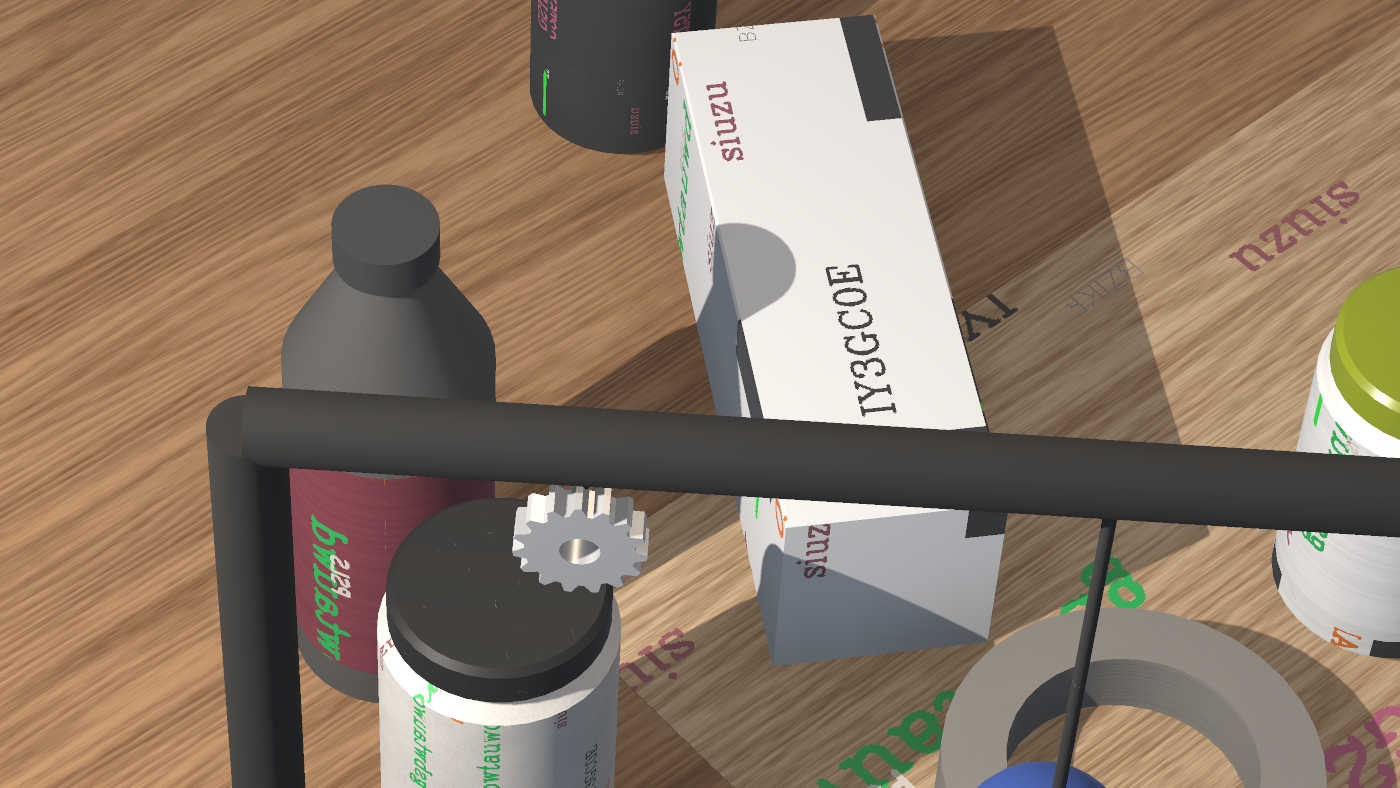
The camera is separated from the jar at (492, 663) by 3.7 ft.
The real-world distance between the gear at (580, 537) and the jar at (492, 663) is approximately 0.9 ft.
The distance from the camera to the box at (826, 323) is 4.3 ft.
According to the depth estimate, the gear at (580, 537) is 2.9 ft from the camera.
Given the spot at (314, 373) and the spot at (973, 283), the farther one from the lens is the spot at (973, 283).
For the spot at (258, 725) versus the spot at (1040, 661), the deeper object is the spot at (1040, 661).
